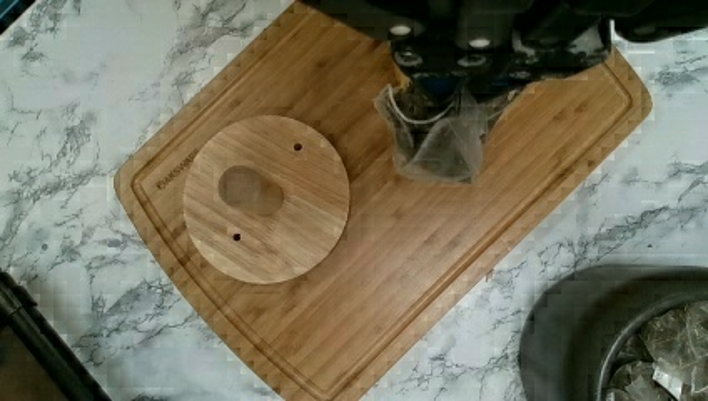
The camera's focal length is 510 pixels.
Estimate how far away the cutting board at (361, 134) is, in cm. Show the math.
Actual size ≈ 29.5 cm
Opposite edges: (264, 34), (491, 270)
Apparent size = sqrt((491 - 264)^2 + (270 - 34)^2) = 327 px
Distance = focal length * actual size / apparent size = 510 * 29.5 / 327 = 46.0 cm
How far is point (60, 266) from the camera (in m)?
0.490
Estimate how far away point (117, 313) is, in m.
0.477
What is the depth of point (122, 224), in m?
0.489
